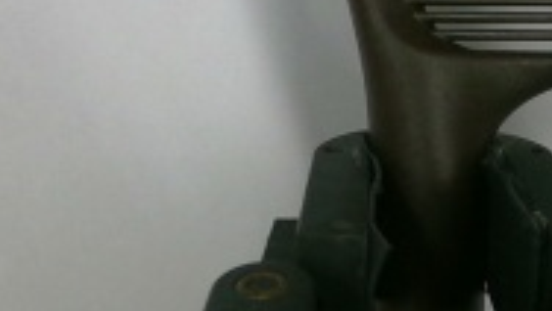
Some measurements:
- the surface at x=485, y=233 vs the surface at x=259, y=151 closest: The surface at x=485, y=233
- the surface at x=145, y=33 camera range: 132mm
- the comb at pixel x=444, y=112 ↔ the surface at x=506, y=45 distance: 12mm
- more distant of the comb at pixel x=444, y=112 / the surface at x=98, y=36: The surface at x=98, y=36
- distance from camera to the surface at x=286, y=148: 131mm
- the surface at x=306, y=107 depth beyond the surface at x=506, y=45: 53mm
- distance between the surface at x=145, y=33 and the surface at x=259, y=151: 32mm
